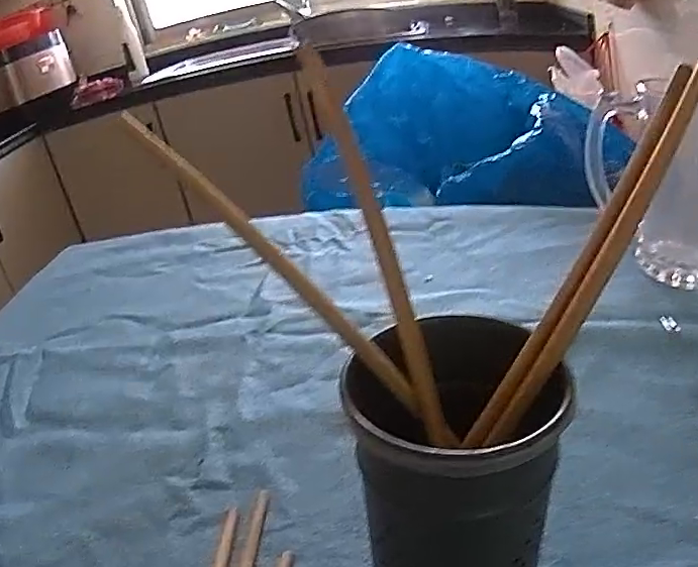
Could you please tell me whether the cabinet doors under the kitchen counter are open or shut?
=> The cabinet doors under the counter are shut.
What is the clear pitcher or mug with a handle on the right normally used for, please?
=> It is normally used for holding and serving drinks.
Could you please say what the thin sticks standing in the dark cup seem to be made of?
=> Wood or bamboo
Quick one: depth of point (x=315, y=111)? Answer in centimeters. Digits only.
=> 149.4
